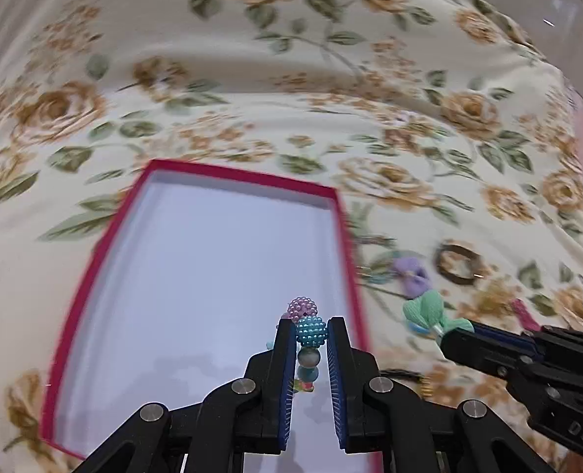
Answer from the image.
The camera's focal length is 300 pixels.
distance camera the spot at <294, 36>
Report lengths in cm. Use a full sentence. From the viewpoint of this photo, the spot at <294, 36> is 46.5 cm away.
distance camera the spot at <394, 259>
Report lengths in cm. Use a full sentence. From the viewpoint of this photo, the spot at <394, 259> is 31.0 cm away.
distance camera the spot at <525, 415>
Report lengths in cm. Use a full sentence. From the viewpoint of this photo, the spot at <525, 415> is 17.5 cm away.
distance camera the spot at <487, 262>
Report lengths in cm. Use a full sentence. From the viewpoint of this photo, the spot at <487, 262> is 33.4 cm away.
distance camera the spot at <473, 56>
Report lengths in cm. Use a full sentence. From the viewpoint of this photo, the spot at <473, 56> is 54.9 cm away.
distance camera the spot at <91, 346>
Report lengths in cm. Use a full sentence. From the viewpoint of this photo, the spot at <91, 346> is 17.7 cm away.
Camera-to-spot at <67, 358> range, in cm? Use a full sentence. The range from the camera to the spot at <67, 358> is 15.2 cm.
